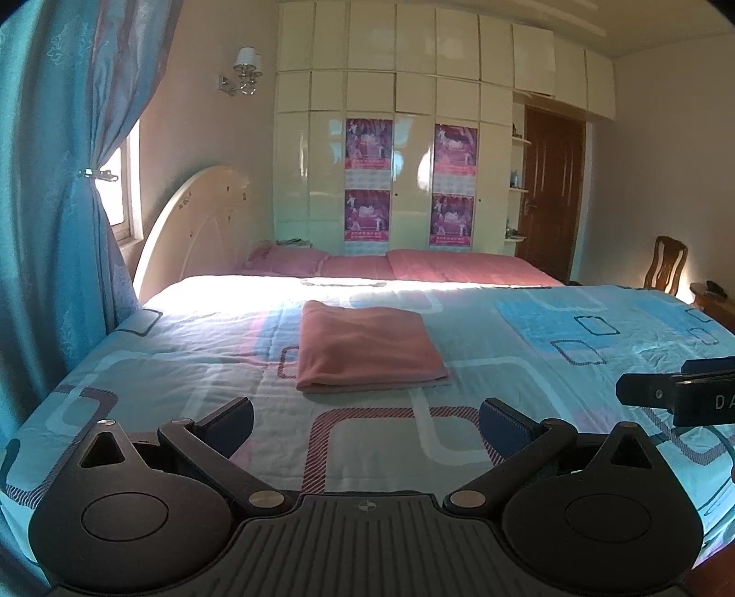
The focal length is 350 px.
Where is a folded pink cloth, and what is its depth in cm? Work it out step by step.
Pixel: (363, 349)
Edges: (298, 346), (435, 346)
Apparent size = 435 − 298 = 137 px
Real size ≈ 24.6 cm
Distance = focal length × real size ÷ apparent size = 350 × 24.6 ÷ 137 = 62.8 cm
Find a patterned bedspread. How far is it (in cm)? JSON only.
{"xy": [528, 349], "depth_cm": 66.3}
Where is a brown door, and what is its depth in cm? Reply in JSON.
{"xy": [553, 197], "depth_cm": 320.1}
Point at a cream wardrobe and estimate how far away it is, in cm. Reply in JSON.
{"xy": [413, 151], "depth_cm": 257.1}
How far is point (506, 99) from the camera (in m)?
2.39
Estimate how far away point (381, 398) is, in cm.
50.0
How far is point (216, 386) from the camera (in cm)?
48.4
